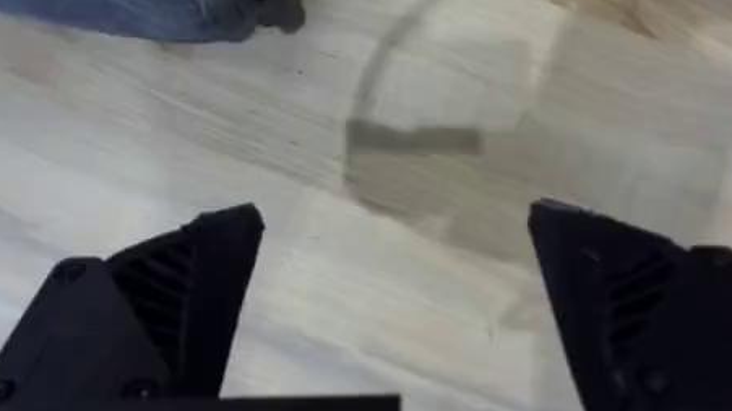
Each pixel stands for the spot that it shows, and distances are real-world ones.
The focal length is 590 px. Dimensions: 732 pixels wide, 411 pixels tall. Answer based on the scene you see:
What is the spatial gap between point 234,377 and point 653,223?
274 millimetres

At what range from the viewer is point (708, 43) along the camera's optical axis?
10.80 inches

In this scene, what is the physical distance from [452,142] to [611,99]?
0.083m

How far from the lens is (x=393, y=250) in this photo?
13.56 inches

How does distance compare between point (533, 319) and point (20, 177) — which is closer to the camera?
point (533, 319)

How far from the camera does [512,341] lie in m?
0.346

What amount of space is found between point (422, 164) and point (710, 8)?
0.159 meters

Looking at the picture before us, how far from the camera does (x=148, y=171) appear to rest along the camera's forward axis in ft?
1.191

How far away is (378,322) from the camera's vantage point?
0.361m

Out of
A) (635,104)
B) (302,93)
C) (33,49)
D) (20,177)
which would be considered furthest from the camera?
(20,177)

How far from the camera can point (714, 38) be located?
0.273 meters

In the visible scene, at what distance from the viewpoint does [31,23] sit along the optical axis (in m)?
0.349

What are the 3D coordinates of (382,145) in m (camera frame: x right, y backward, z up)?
(0.009, -0.326, 0.033)

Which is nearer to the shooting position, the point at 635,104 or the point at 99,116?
the point at 635,104

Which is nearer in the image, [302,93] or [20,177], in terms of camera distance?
[302,93]

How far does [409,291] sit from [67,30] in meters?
0.249

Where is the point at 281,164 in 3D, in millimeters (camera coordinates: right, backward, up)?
(-48, -343, 23)

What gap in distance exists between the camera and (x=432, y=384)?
36.7 centimetres

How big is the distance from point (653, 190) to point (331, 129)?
173mm

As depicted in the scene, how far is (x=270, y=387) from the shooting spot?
0.394 m

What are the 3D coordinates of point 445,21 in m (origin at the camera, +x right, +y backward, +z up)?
(0.041, -0.298, 0.094)

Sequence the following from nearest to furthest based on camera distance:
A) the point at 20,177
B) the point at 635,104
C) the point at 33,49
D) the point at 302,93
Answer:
the point at 635,104
the point at 302,93
the point at 33,49
the point at 20,177
